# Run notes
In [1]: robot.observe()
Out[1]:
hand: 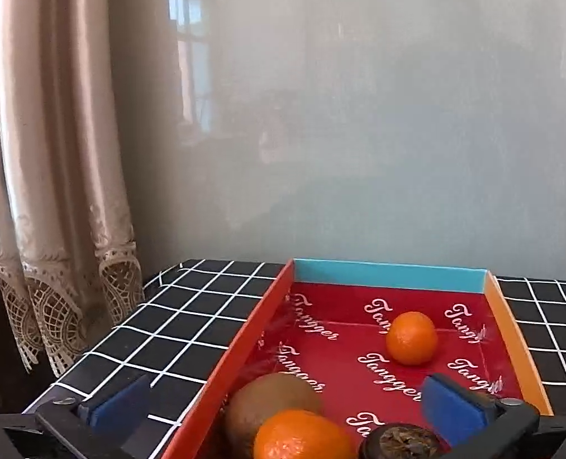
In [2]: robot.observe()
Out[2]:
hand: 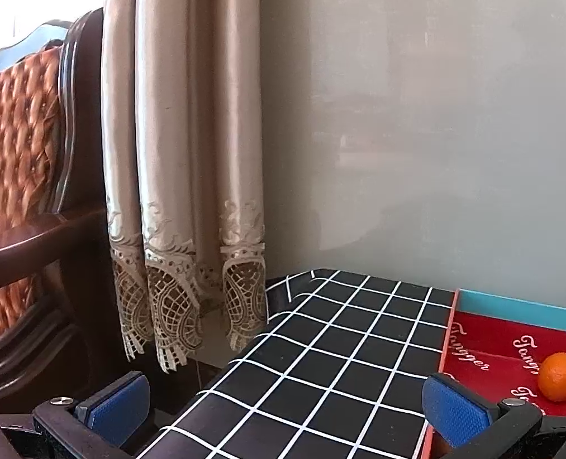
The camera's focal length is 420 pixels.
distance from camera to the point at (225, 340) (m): 0.611
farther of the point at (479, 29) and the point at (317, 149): point at (317, 149)
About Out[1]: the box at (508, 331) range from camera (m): 0.239
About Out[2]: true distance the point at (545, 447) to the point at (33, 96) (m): 0.753
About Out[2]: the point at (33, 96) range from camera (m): 0.583
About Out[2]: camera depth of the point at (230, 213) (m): 0.541
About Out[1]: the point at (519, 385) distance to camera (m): 0.200
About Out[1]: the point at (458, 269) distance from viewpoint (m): 0.319
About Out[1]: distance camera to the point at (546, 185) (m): 0.429
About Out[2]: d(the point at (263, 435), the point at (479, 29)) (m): 0.489
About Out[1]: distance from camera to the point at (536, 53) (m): 0.392
